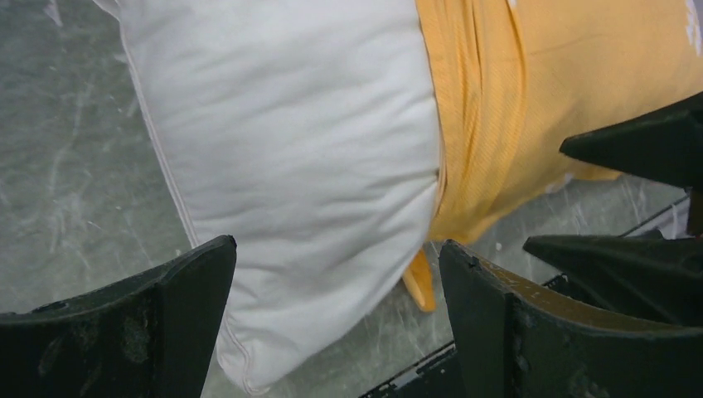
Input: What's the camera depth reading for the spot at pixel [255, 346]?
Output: 247 mm
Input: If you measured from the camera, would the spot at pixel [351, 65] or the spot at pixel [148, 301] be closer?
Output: the spot at pixel [148, 301]
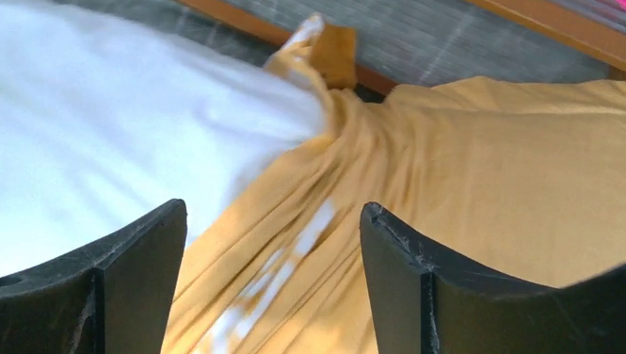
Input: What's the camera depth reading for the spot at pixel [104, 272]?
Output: 82 mm
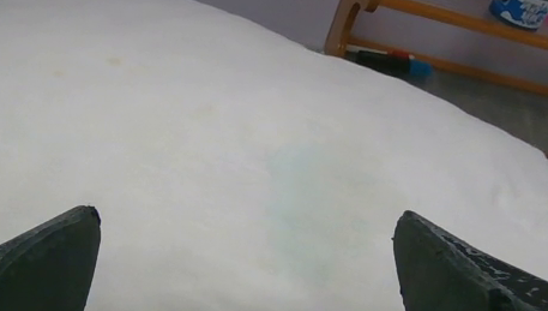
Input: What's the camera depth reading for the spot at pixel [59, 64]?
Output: 265 mm
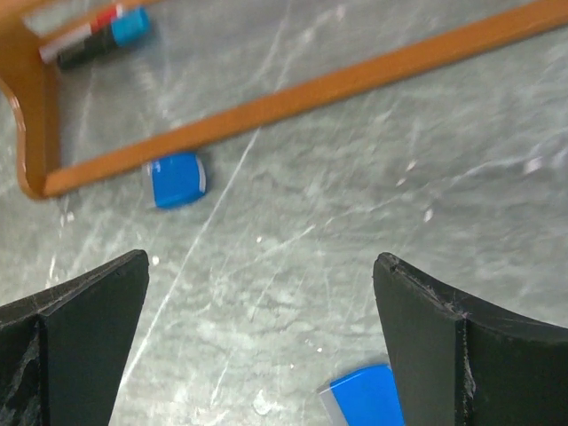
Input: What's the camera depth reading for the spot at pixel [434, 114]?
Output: 289 mm
